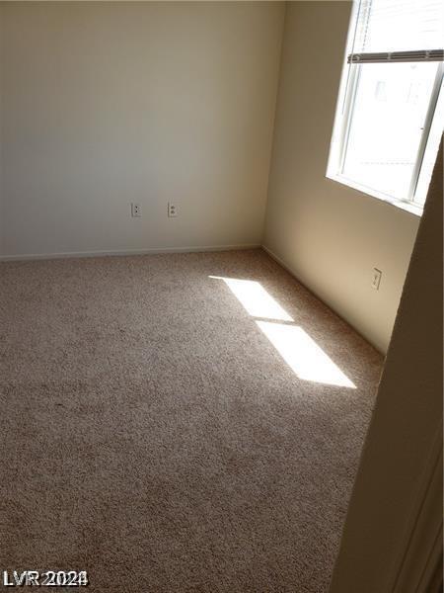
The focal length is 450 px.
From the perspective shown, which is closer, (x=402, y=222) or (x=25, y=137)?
(x=402, y=222)

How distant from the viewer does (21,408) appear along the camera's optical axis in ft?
6.54

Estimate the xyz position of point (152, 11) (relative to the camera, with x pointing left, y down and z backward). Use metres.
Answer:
(0.49, -1.99, -3.17)

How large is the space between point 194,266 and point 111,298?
867 mm

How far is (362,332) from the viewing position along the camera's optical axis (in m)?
2.78

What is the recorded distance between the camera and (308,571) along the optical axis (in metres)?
1.41

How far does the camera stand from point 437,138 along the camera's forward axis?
222 centimetres

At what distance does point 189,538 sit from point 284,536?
12.4 inches

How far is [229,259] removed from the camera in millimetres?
3871

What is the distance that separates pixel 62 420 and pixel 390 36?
8.36 feet

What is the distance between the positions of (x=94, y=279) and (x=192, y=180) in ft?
3.84

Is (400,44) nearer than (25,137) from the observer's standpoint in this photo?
Yes

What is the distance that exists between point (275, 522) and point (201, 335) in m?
1.29

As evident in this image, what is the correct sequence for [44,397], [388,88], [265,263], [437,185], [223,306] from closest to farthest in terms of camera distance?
[437,185], [44,397], [388,88], [223,306], [265,263]

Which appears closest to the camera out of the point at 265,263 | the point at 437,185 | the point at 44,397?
the point at 437,185

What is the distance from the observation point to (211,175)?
378cm

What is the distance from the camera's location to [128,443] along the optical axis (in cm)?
185

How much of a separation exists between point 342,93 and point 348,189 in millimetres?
599

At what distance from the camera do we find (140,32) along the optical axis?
10.5 ft

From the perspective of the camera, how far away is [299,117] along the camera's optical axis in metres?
3.32

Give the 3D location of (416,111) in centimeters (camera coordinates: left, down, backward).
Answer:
(-100, -95, -231)

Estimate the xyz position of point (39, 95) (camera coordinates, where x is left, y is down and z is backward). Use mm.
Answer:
(1282, -1414, -3184)

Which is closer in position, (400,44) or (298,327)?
(400,44)
